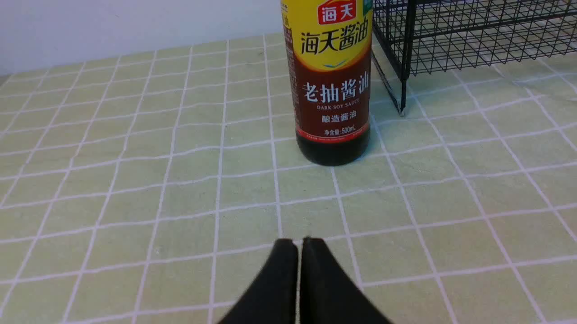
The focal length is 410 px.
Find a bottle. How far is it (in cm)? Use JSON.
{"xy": [327, 24], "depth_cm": 25.7}
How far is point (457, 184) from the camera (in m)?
0.311
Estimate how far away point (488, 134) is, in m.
0.348
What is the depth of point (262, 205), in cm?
31.8
